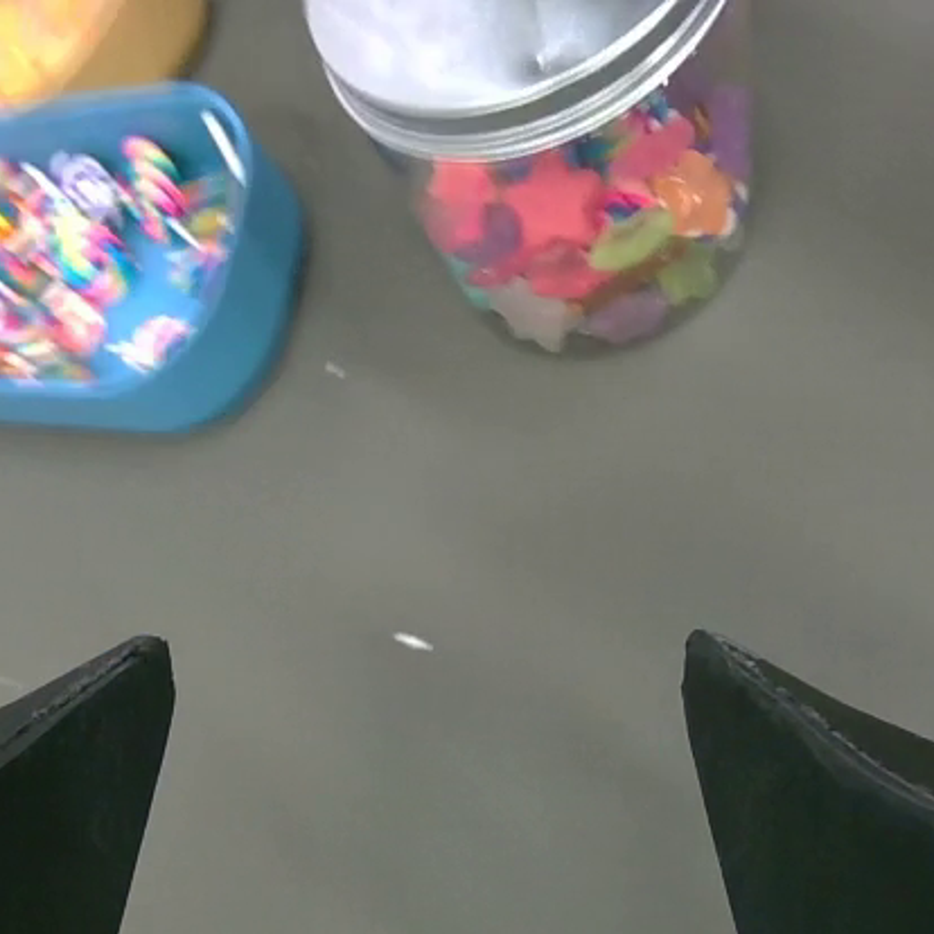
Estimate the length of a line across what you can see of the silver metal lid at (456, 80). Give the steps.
True size ~ 6.3 cm
Opposite edges: (330, 80), (664, 80)
Size in the image = 664 - 330 = 334 px
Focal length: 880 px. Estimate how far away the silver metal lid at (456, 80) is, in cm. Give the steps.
Depth = focal length * true size / size in the image = 880 * 6.3 / 334 = 16.6 cm
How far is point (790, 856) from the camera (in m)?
0.104
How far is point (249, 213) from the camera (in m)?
0.252
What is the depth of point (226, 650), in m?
0.261
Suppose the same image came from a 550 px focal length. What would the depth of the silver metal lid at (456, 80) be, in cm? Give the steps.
Depth = focal length * true size / size in the image = 550 * 6.3 / 334 = 10.4 cm
